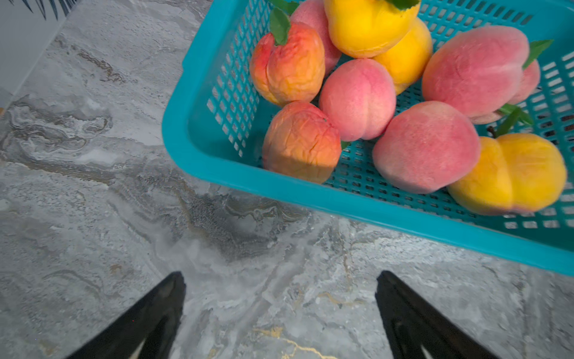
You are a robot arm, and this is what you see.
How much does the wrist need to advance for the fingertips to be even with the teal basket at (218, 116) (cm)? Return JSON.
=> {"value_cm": 9.4}
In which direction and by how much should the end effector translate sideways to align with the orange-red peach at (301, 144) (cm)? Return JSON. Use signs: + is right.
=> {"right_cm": 1.5}
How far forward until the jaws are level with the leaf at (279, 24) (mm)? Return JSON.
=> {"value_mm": 140}
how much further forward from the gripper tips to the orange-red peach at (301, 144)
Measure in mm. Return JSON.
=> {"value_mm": 89}
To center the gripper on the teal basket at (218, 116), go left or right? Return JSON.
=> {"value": "left"}
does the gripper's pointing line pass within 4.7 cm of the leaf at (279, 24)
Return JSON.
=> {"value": false}
